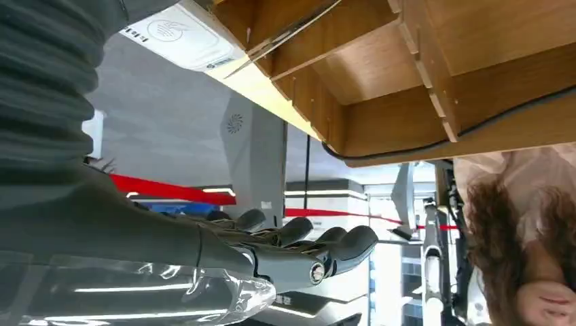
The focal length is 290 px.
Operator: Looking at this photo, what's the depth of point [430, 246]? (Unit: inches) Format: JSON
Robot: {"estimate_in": 67.6}
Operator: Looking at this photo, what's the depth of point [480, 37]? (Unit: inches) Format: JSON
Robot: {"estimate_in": 7.5}
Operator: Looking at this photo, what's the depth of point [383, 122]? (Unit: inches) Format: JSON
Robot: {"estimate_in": 9.9}
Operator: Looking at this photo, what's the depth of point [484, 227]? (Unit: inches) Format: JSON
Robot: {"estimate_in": 30.4}
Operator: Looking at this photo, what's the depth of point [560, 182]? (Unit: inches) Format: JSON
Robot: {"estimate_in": 27.0}
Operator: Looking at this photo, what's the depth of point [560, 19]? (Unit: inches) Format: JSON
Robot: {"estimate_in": 6.7}
